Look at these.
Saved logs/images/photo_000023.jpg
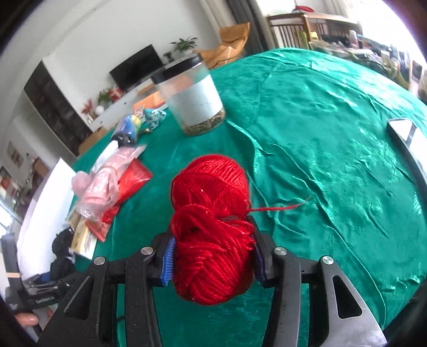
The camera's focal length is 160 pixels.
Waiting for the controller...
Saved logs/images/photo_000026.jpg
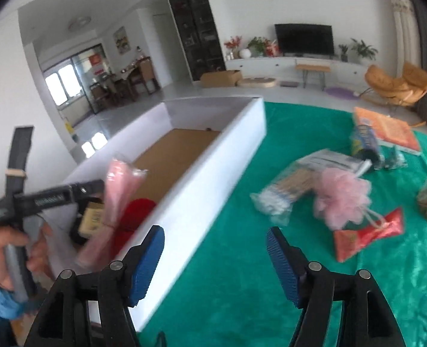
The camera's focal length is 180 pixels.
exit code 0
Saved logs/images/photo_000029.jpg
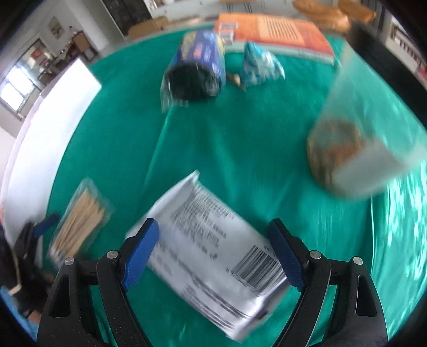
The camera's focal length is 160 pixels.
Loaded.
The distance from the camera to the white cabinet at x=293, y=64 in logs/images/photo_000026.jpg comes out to 2.17 metres.
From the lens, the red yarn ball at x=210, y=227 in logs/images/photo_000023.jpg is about 0.09 metres away.
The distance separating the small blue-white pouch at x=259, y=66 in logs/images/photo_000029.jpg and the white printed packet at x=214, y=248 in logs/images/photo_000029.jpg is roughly 0.18 metres.
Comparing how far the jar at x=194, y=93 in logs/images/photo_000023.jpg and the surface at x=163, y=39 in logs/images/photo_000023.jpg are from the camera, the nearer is the jar at x=194, y=93 in logs/images/photo_000023.jpg.
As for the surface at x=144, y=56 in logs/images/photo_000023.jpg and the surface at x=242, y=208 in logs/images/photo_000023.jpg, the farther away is the surface at x=144, y=56 in logs/images/photo_000023.jpg.
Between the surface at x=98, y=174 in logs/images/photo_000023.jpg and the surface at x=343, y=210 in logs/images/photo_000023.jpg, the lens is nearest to the surface at x=343, y=210 in logs/images/photo_000023.jpg.
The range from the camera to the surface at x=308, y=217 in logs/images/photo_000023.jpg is 0.12 metres.
